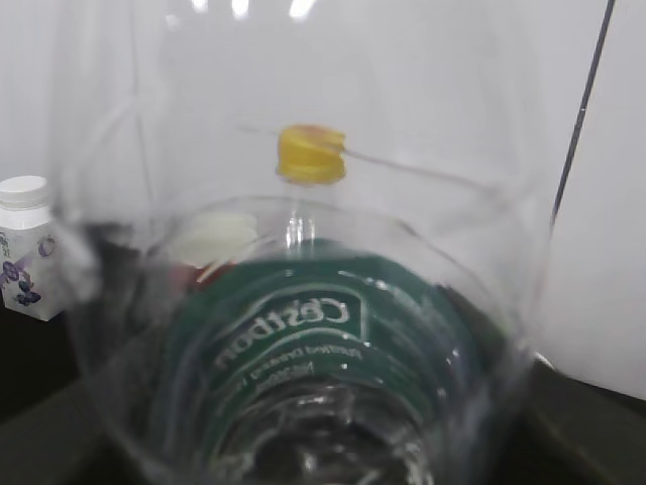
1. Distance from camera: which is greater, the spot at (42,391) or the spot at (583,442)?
the spot at (42,391)
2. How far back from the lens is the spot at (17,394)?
approximately 0.403m
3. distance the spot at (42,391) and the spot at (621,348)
approximately 0.454m
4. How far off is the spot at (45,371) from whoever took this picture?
approximately 0.421m
